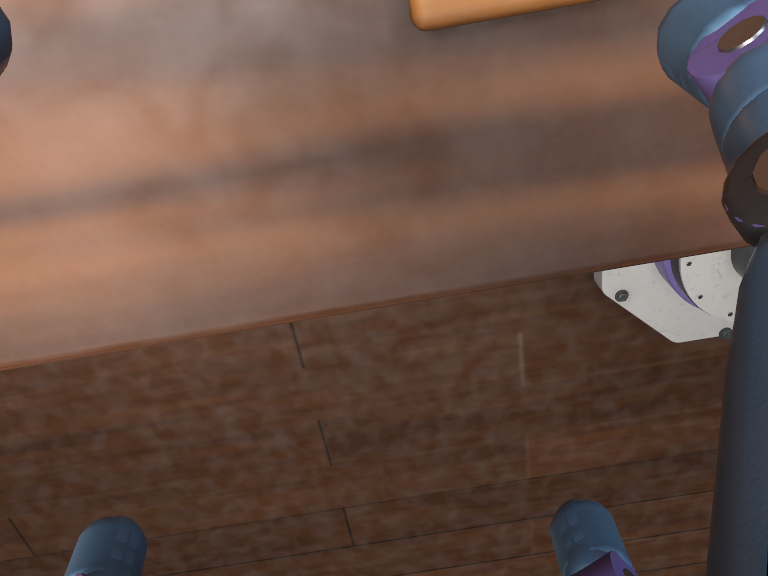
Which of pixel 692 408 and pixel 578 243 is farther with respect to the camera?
pixel 692 408

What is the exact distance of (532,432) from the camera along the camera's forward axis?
54.77 inches

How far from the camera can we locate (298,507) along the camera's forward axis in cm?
146.8

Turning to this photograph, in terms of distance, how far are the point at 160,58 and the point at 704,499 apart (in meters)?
1.690

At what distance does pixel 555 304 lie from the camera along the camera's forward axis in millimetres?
1224

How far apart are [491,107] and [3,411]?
1368 millimetres

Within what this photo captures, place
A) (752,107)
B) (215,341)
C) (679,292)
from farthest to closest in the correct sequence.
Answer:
(215,341) > (679,292) > (752,107)

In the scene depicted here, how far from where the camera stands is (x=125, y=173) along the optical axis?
239mm

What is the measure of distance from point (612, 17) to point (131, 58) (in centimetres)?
17.1

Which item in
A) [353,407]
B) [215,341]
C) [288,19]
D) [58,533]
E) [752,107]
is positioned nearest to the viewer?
[752,107]

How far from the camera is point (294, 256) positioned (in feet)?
0.855

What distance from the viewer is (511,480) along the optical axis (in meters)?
1.464

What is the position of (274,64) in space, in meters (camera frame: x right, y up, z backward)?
(-0.039, 0.080, -0.222)

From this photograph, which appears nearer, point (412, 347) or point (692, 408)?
point (412, 347)

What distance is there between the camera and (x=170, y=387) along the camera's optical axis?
4.173 ft

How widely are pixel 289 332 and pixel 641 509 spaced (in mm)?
997

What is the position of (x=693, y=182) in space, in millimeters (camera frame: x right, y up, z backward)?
(127, 43, -254)

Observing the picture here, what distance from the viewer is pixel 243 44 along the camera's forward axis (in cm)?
21.8

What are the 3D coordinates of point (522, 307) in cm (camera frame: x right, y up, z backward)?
(27.3, -3.8, -122.3)

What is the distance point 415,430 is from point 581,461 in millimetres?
408

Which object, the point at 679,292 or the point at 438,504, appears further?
the point at 438,504

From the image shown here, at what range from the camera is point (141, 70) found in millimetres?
221

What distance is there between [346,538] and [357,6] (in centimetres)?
150.2
